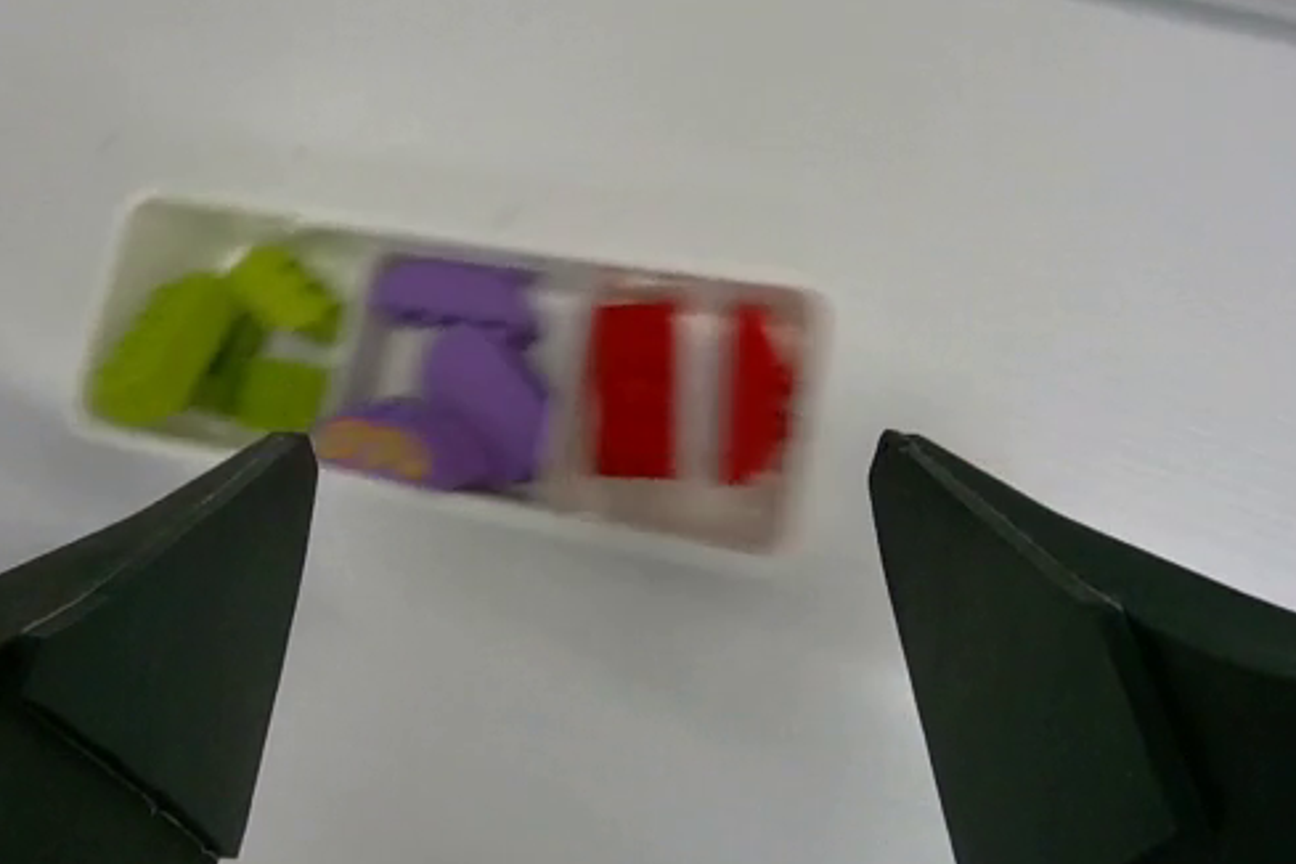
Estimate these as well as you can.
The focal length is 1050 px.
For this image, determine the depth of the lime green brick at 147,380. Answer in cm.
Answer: 37.7 centimetres
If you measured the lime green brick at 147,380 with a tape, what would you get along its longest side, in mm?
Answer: 66 millimetres
